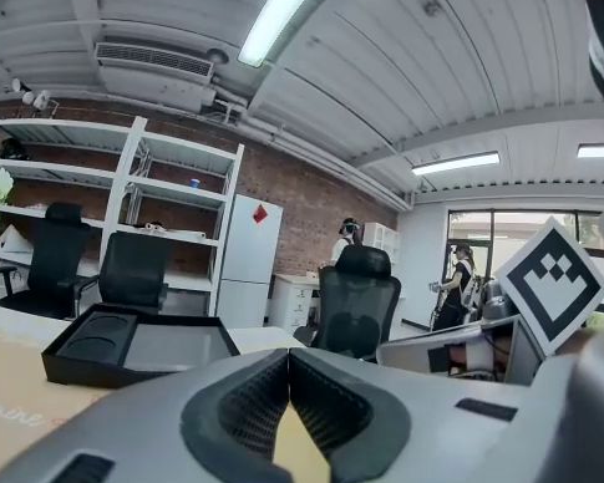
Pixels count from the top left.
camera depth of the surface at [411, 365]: 13.2 cm
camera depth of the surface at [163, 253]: 116.8 cm
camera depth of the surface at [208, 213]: 203.4 cm
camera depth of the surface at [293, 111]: 220.6 cm
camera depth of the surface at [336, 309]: 105.2 cm
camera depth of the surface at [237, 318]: 168.2 cm
